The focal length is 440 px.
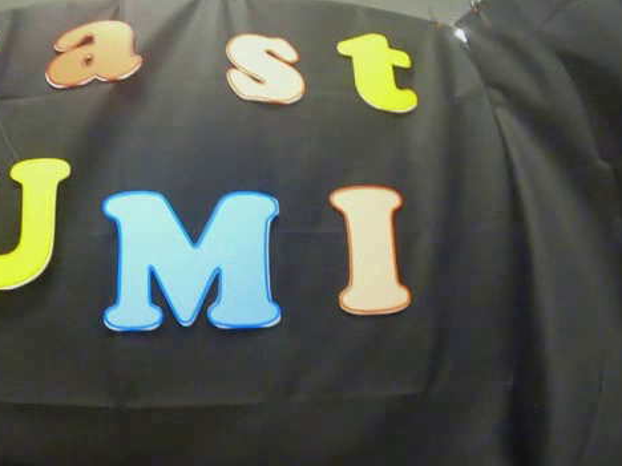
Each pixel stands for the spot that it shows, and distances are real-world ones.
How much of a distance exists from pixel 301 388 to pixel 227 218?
38.8 centimetres

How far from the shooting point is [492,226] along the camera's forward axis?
88.9 centimetres

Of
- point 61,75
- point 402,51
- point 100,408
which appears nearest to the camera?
point 100,408

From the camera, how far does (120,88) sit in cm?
82.9

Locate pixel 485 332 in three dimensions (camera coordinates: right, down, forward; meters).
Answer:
(0.386, 0.209, 0.835)

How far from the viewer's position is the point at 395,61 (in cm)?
100.7

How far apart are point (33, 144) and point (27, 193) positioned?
0.131 metres

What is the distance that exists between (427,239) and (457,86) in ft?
1.567

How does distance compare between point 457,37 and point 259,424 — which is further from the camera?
point 457,37

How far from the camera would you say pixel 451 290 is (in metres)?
0.865

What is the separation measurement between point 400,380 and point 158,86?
0.848 metres

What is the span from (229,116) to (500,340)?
0.768m

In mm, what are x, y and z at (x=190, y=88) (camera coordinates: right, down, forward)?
(-233, -365, 865)

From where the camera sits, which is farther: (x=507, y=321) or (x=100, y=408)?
(x=507, y=321)

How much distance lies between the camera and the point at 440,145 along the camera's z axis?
946mm

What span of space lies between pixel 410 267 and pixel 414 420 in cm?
34.4

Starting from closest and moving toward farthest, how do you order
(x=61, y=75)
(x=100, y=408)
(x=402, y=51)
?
(x=100, y=408) → (x=61, y=75) → (x=402, y=51)

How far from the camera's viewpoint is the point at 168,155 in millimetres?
811

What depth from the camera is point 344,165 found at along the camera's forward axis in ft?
2.920

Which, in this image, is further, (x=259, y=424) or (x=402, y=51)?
(x=402, y=51)

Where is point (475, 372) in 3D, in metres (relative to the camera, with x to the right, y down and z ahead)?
(0.367, 0.297, 0.813)

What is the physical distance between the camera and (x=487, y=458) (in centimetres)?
75.1

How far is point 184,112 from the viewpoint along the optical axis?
0.845 metres
